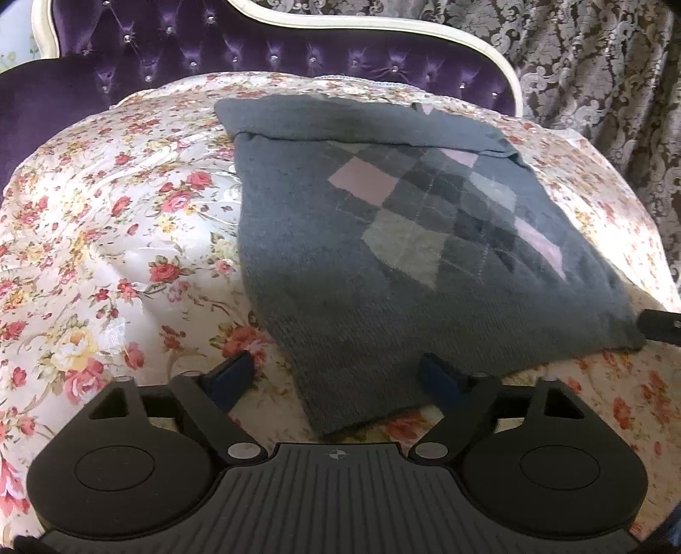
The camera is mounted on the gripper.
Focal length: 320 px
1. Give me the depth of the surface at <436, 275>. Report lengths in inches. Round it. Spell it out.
Seven inches.
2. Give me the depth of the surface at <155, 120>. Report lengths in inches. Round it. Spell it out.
Fourteen inches.
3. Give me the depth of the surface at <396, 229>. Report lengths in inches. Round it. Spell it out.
Eight inches.
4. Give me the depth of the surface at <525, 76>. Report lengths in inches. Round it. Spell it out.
Twenty-four inches.
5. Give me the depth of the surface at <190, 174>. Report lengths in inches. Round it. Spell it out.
Nine inches.
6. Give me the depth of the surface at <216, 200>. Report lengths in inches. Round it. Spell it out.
Nine inches.
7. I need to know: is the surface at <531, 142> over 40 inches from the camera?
No.
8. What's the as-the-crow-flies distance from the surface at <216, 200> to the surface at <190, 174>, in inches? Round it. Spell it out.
Two inches.
